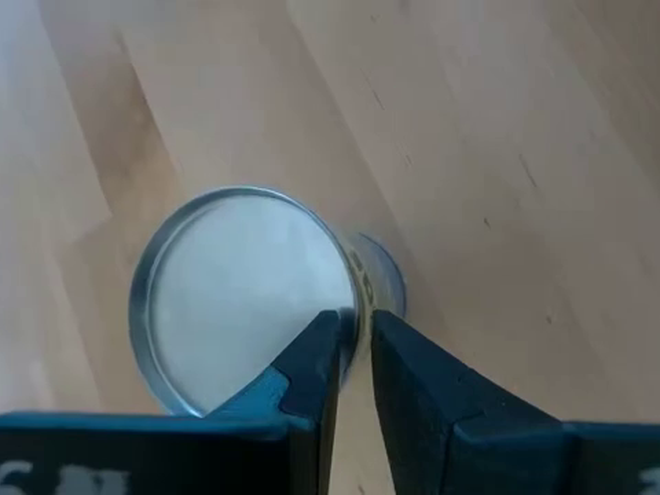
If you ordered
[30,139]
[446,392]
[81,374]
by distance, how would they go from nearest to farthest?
[446,392]
[81,374]
[30,139]

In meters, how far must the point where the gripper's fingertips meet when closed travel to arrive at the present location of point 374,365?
0.014

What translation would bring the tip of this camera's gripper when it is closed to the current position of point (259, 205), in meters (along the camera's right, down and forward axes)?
(-0.025, -0.031, 0.010)

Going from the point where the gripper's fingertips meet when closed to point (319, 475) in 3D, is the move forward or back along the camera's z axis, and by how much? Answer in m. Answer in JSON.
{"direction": "back", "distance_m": 0.050}

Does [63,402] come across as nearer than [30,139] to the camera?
Yes

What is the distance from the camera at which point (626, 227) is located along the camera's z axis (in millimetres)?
178

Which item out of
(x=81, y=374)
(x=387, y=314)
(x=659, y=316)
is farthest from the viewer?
(x=81, y=374)

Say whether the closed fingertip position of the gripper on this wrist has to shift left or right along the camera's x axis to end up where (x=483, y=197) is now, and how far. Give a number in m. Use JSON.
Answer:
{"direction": "right", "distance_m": 0.060}

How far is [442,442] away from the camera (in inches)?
2.43

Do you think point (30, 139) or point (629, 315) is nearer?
point (629, 315)

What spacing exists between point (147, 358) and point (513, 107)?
0.569 ft

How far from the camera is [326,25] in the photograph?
221 millimetres

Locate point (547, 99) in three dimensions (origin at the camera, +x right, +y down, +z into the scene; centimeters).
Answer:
(9.1, -6.2, 18.9)

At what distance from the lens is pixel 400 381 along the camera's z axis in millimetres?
79

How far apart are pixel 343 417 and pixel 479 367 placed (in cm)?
6.5

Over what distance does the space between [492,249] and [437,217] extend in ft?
0.087

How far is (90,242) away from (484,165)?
217mm

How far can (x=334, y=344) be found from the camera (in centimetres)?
8.5

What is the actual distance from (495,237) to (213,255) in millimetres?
124

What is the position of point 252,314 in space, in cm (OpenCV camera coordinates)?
(-2.1, 1.8, 11.8)

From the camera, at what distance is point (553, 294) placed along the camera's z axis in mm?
183

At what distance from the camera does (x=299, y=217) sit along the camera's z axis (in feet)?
0.382

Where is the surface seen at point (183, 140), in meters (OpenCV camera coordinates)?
(-0.080, -0.058, 0.240)

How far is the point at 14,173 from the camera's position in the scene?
0.903ft

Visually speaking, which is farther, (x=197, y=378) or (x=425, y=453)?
(x=197, y=378)

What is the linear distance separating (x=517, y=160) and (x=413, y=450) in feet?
0.497

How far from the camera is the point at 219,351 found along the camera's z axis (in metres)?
0.120
